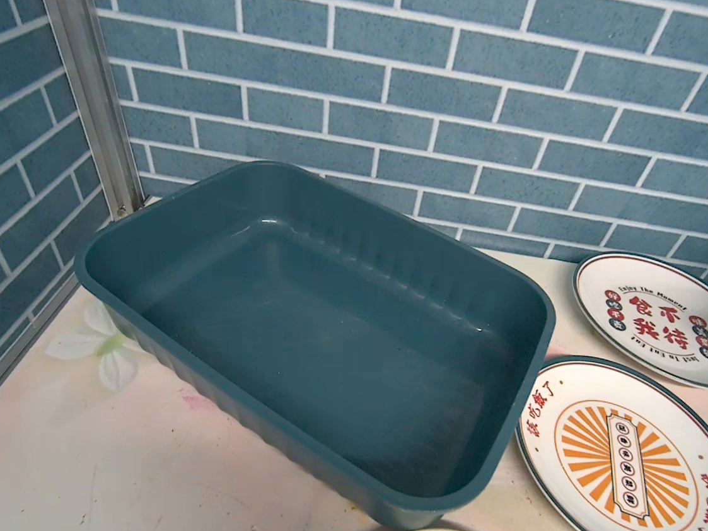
Identify the one closer to the camera: the spot at pixel (x=183, y=176) or the spot at pixel (x=491, y=509). The spot at pixel (x=491, y=509)
What's the distance between the spot at pixel (x=531, y=478) and the spot at pixel (x=477, y=375) (cm)? 9.4 centimeters
The spot at pixel (x=318, y=526) is less than 10 centimeters from camera, true? No
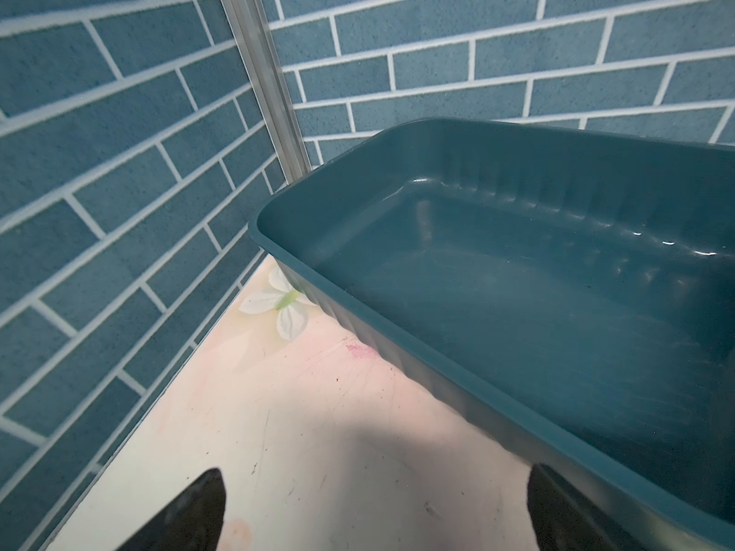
Identify the one closer to the camera: the spot at pixel (x=337, y=361) or the spot at pixel (x=477, y=184). The spot at pixel (x=337, y=361)
What's the distance between the spot at pixel (x=240, y=327) and the spot at pixel (x=228, y=523) (cm)? 15.1 centimeters
The spot at pixel (x=228, y=523) is less than 40 centimeters from camera, true? Yes
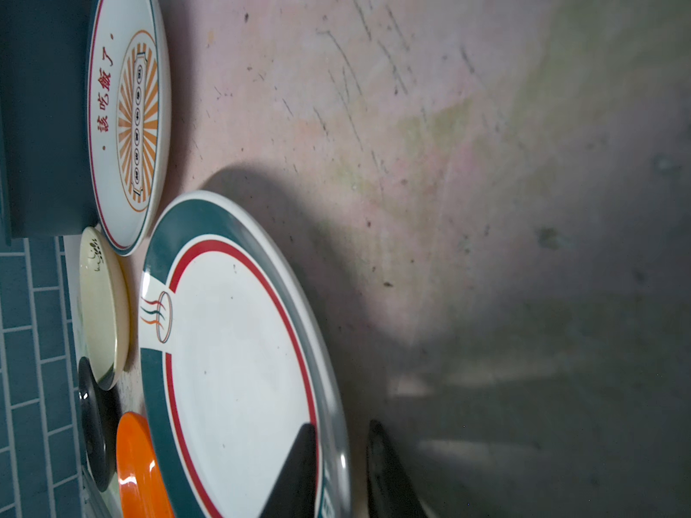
Identify the one closer to the camera: the spot at pixel (x=626, y=108) or the spot at pixel (x=327, y=187). The spot at pixel (x=626, y=108)
What's the distance between the spot at pixel (x=50, y=500) and the spot at pixel (x=626, y=108) (cm)? 87.6 centimeters
The spot at pixel (x=138, y=181) is less than 10 centimeters from camera, true? No
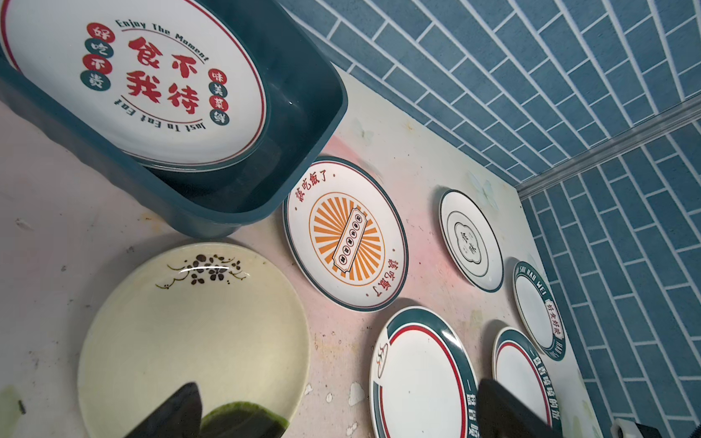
Identify the one closer to the camera: the spot at pixel (x=639, y=50) or the spot at pixel (x=184, y=190). The spot at pixel (x=184, y=190)
What's the distance between the spot at pixel (x=24, y=400) and the spot at pixel (x=639, y=50) (cm)? 88.1 centimeters
The spot at pixel (x=356, y=304) is less than 39 centimeters from camera, true? Yes
